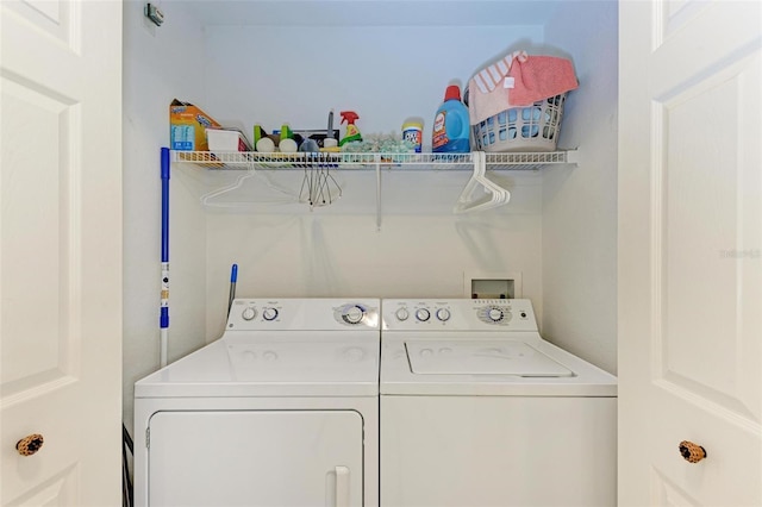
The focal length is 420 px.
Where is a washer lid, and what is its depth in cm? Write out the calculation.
Pixel: (482, 360)
Edge pixels: (407, 355), (573, 373)
Apparent size = √((573 − 407)² + (373 − 355)²) = 167 px
Physical size ≈ 53.6 cm
Depth = focal length × physical size ÷ apparent size = 420 × 53.6 ÷ 167 = 134.8 cm
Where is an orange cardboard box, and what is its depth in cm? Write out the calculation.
Pixel: (188, 126)
Edge pixels: (175, 99), (200, 150)
Apparent size = √((200 − 175)² + (150 − 99)²) = 57 px
Physical size ≈ 20.6 cm
Depth = focal length × physical size ÷ apparent size = 420 × 20.6 ÷ 57 = 151.8 cm
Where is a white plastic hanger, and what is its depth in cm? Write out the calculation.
Pixel: (245, 204)
Edge pixels: (201, 196), (297, 195)
Apparent size = √((297 − 201)² + (196 − 195)²) = 96 px
Physical size ≈ 40.8 cm
Depth = focal length × physical size ÷ apparent size = 420 × 40.8 ÷ 96 = 178.5 cm
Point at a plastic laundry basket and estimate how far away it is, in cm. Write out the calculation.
Pixel: (522, 127)
Edge pixels: (472, 142), (562, 116)
Apparent size = √((562 − 472)² + (142 − 116)²) = 94 px
Physical size ≈ 33.6 cm
Depth = focal length × physical size ÷ apparent size = 420 × 33.6 ÷ 94 = 150.1 cm
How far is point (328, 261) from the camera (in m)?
1.85
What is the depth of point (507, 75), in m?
1.46
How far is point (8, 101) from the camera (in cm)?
77.7
